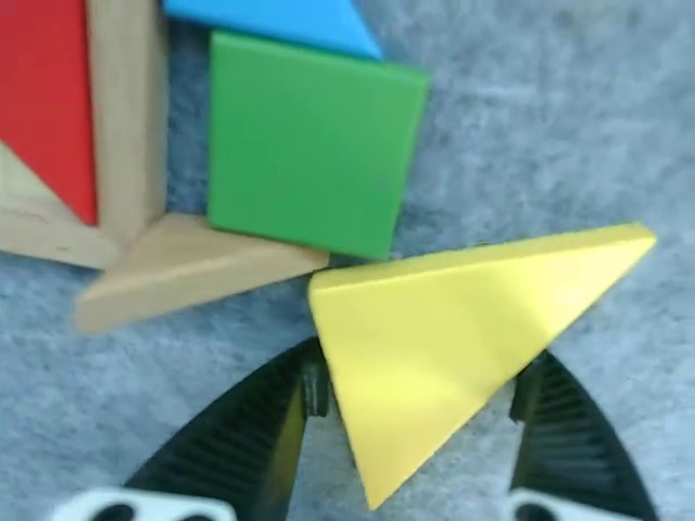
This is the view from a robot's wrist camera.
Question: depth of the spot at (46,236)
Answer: Around 9.5 centimetres.

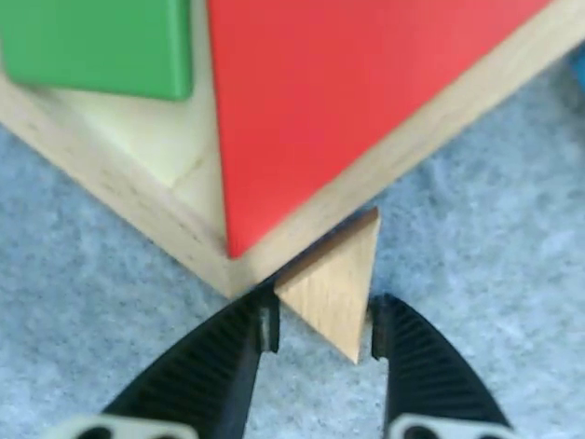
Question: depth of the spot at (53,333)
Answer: Around 13.4 centimetres.

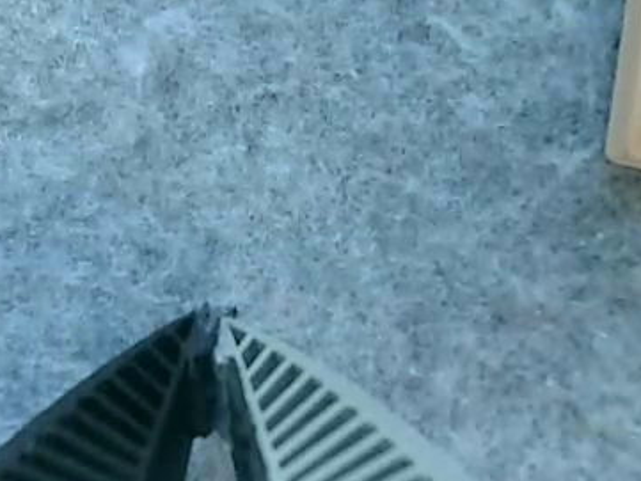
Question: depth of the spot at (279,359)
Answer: Around 11.1 centimetres.

